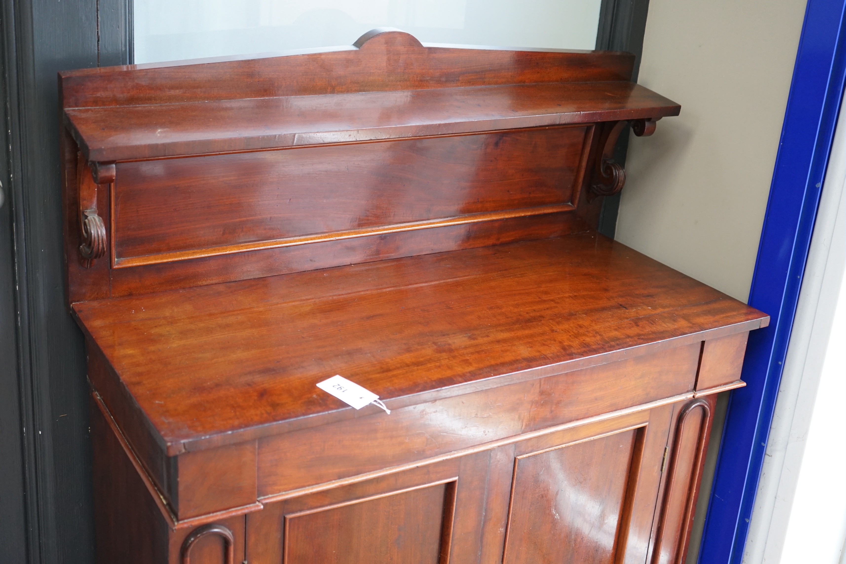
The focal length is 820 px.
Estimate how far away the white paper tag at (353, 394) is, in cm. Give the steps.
Edges: (325, 380), (389, 414)
Real size ~ 11.7 cm
Apparent size = sqrt((389 - 325)**2 + (414 - 380)**2) = 72 px
Depth = focal length * real size / apparent size = 820 * 11.7 / 72 = 133.2 cm
